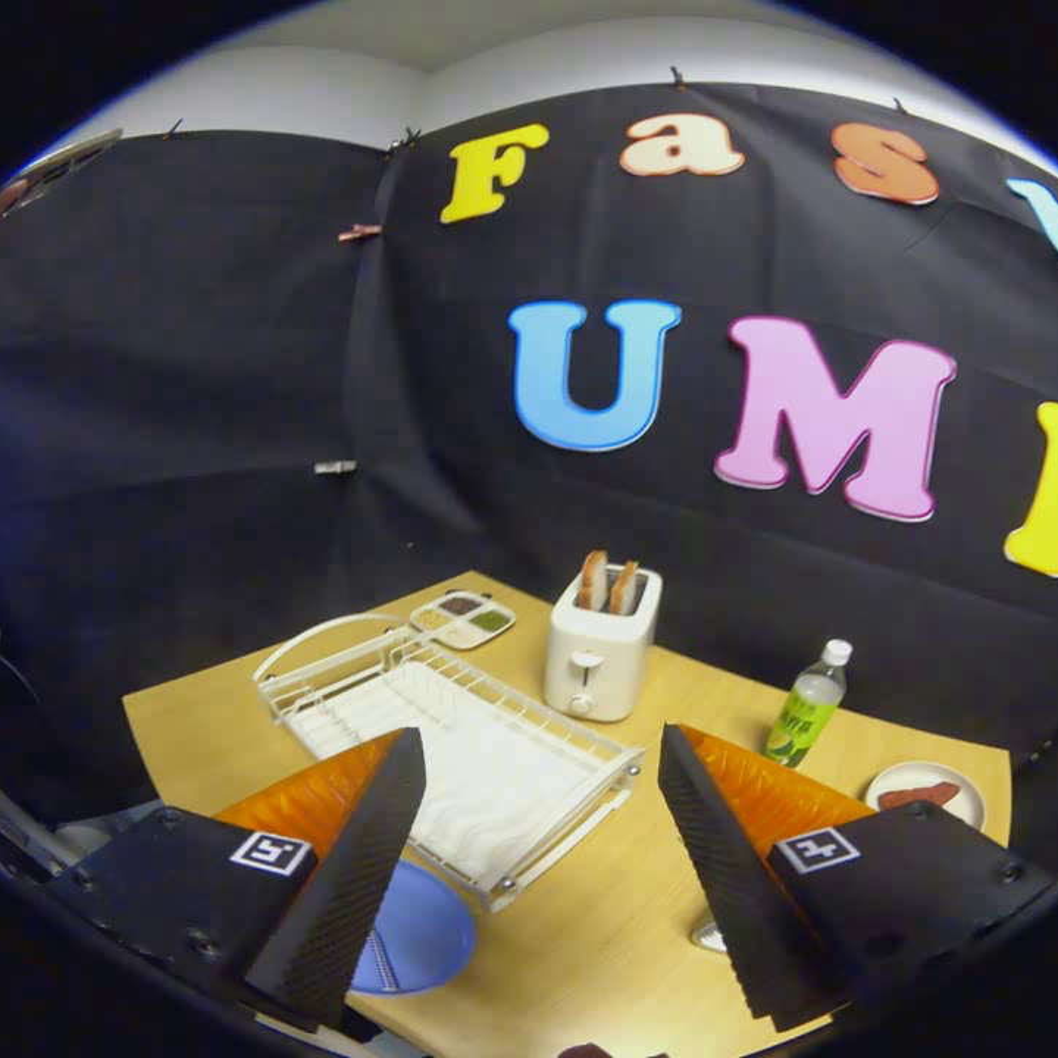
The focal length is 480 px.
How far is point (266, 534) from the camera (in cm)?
96.2
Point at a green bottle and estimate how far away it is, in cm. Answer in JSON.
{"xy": [816, 692], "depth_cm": 44.1}
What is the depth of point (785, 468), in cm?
64.9
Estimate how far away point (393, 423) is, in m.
1.040
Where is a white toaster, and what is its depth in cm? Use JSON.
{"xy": [594, 641], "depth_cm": 54.6}
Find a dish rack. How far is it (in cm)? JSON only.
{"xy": [529, 776], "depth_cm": 48.4}
